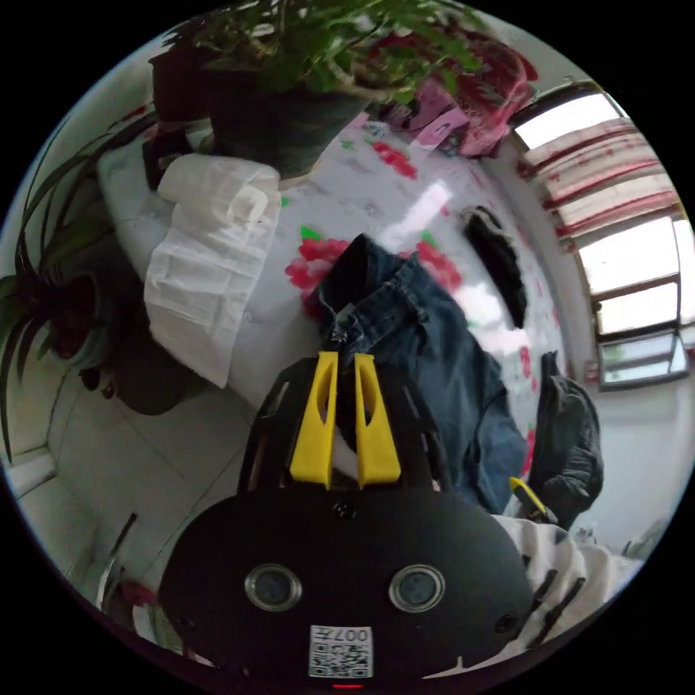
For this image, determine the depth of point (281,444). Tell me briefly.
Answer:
Around 6.8 cm.
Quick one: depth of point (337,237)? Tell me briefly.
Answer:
22.2 cm from the camera.
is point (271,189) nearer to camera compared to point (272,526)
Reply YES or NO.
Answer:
NO
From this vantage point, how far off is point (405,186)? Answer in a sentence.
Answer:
The camera is 30.2 cm from point (405,186).
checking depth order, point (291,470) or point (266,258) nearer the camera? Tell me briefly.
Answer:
Going with point (291,470).
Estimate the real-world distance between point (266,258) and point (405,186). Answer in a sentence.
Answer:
The distance is about 31.8 cm.
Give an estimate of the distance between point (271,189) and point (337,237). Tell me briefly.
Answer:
Roughly 9.5 cm.
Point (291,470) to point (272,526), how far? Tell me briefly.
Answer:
Estimated: 2.1 cm.
